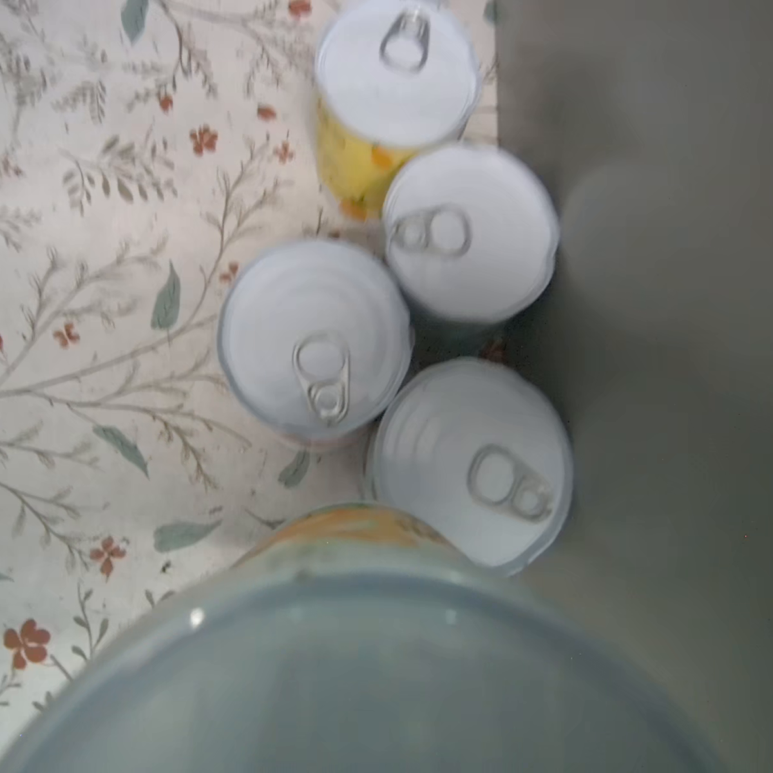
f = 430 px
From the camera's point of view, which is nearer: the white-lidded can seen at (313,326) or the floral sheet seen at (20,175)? The white-lidded can, I think.
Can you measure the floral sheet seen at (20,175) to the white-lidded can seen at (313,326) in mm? Straight line: 197mm.
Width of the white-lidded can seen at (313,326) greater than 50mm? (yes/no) yes
